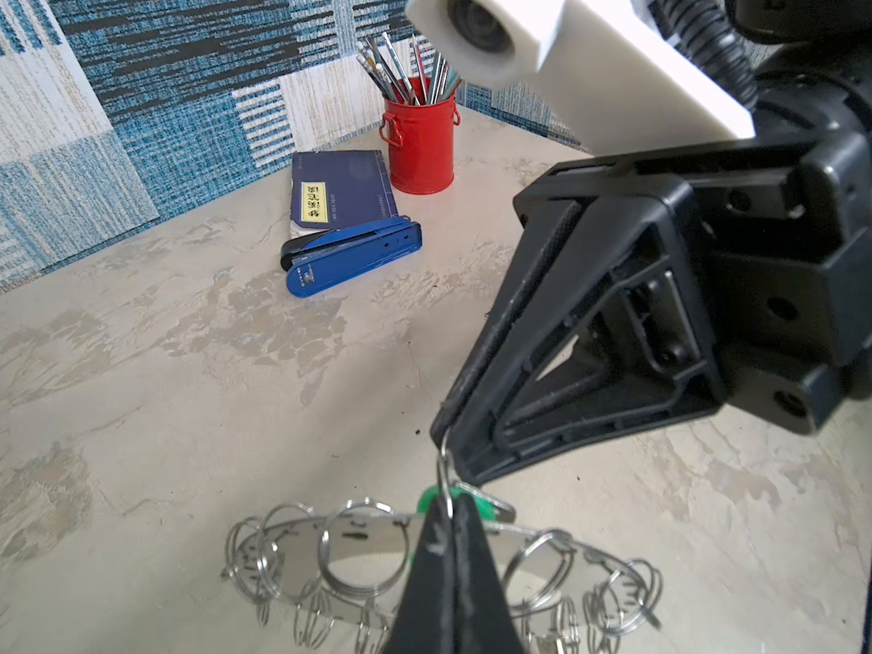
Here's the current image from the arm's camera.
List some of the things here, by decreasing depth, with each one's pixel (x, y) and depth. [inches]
- dark blue notebook: [331, 190]; 21.6 in
- red metal bucket: [419, 139]; 20.6 in
- blue stapler: [314, 263]; 16.9 in

